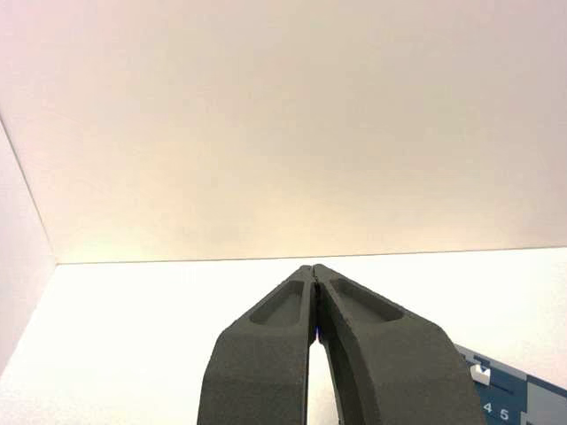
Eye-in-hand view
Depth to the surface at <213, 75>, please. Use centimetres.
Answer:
45.2
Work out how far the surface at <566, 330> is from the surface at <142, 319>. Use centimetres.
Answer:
60.2
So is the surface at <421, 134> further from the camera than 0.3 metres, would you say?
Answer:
yes
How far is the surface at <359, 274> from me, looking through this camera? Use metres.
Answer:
0.609
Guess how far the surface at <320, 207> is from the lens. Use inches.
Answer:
22.7
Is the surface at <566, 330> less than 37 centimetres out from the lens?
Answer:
no
